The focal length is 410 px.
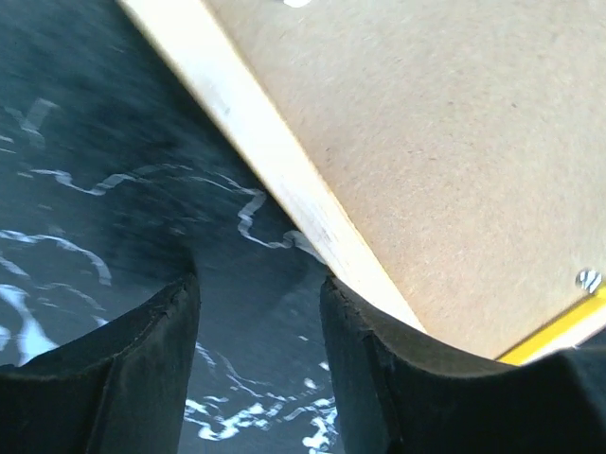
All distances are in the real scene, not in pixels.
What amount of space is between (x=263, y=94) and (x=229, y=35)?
0.018 meters

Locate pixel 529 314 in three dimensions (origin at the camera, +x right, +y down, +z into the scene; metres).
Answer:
(0.096, 0.037, 0.182)

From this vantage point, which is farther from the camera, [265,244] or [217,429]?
[217,429]

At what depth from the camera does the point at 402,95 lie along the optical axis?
0.130m

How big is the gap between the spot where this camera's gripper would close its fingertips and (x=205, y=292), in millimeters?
20

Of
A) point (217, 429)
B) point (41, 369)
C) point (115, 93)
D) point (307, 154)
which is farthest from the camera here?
point (217, 429)

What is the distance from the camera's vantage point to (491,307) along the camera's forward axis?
0.174 m

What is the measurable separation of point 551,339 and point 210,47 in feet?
0.597

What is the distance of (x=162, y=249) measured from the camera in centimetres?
13.6

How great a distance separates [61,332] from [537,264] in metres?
0.183

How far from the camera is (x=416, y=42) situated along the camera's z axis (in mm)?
126

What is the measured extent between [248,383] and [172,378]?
82mm

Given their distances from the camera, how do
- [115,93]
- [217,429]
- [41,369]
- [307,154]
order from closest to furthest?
[41,369] → [115,93] → [307,154] → [217,429]

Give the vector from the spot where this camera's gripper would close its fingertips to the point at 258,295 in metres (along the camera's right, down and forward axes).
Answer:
(-0.001, 0.007, 0.010)

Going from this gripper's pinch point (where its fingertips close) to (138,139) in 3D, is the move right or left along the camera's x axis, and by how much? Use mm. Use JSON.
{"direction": "left", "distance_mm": 32}

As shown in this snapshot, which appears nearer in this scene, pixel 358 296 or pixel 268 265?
pixel 358 296

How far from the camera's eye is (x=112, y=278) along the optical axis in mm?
134

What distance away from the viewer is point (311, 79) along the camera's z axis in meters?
0.121

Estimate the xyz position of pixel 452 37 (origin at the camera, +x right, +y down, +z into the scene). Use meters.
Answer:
(0.045, -0.058, 0.129)

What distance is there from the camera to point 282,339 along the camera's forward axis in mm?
173

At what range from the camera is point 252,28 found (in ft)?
0.367

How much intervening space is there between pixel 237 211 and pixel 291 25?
0.060m

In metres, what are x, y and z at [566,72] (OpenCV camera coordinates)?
(0.086, -0.051, 0.142)

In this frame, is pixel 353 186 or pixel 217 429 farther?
pixel 217 429

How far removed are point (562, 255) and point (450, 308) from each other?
4.9cm

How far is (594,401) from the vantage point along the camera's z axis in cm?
3.3

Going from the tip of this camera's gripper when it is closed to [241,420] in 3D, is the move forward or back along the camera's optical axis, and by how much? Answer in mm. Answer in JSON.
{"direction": "forward", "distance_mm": 40}
